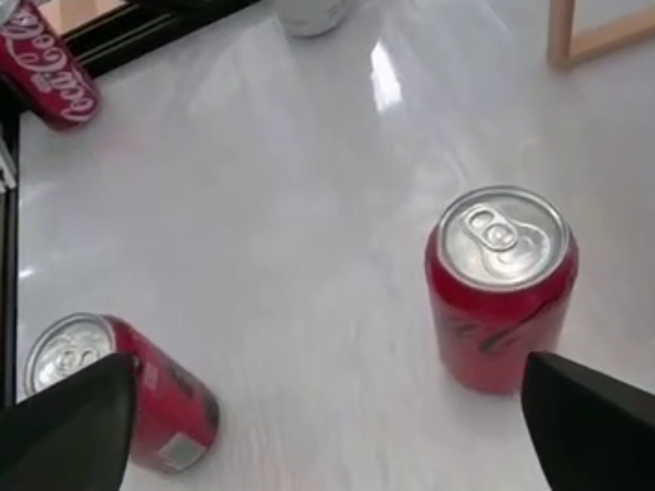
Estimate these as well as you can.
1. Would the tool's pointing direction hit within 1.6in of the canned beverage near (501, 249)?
no
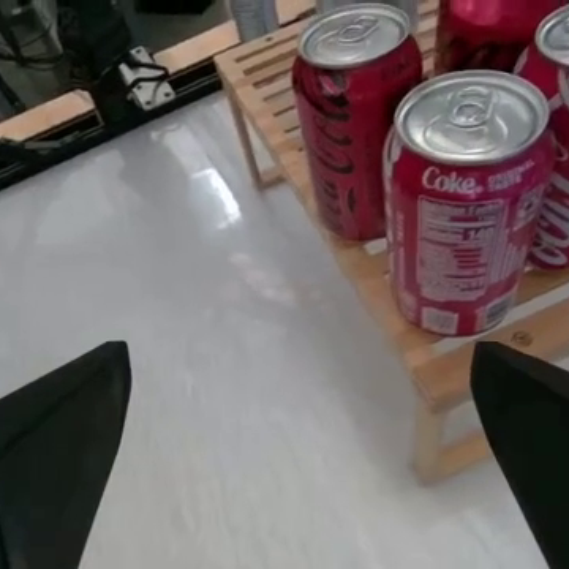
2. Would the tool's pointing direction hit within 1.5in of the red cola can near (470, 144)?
no
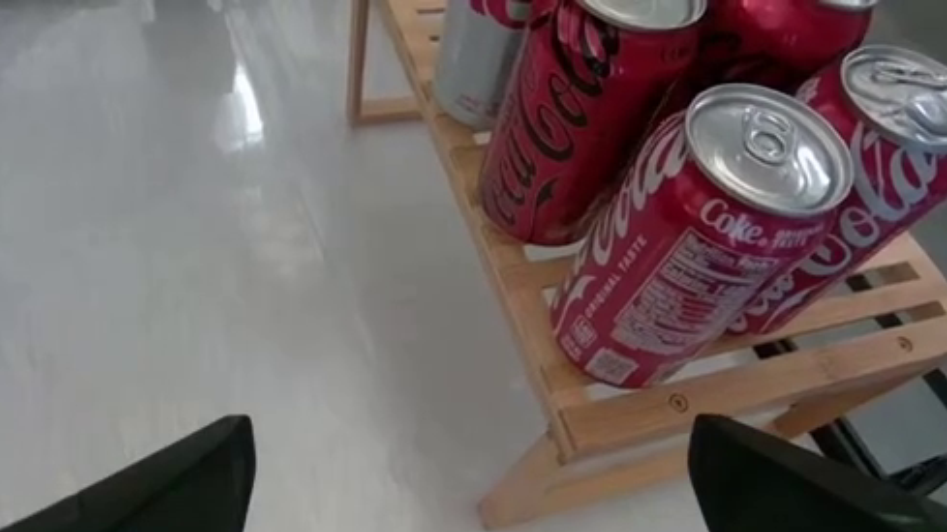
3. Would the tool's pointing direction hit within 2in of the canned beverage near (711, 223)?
no
